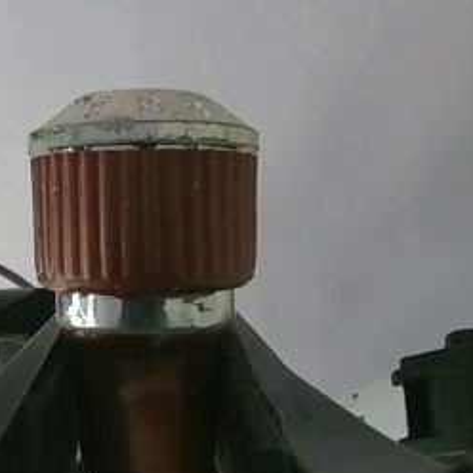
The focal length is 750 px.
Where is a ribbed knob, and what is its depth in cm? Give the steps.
Position in the image: (142, 174)
Edges: (35, 192), (254, 192)
Size in pixels = 254 - 35 = 219 px
Actual size ~ 3.5 cm
Depth = focal length * actual size / size in pixels = 750 * 3.5 / 219 = 12.0 cm
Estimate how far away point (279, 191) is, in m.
0.784
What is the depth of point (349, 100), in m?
0.750
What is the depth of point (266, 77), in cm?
76.0
